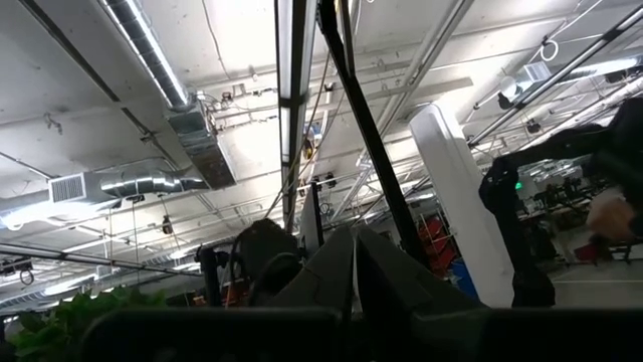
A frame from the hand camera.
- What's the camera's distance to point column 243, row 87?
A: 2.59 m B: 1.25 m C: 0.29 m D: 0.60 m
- A: 2.59 m
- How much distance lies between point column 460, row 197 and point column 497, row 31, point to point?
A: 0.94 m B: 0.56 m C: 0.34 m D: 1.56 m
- D: 1.56 m
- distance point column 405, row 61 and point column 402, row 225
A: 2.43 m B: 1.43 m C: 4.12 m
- A: 2.43 m
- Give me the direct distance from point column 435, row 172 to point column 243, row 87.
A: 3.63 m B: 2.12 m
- B: 2.12 m
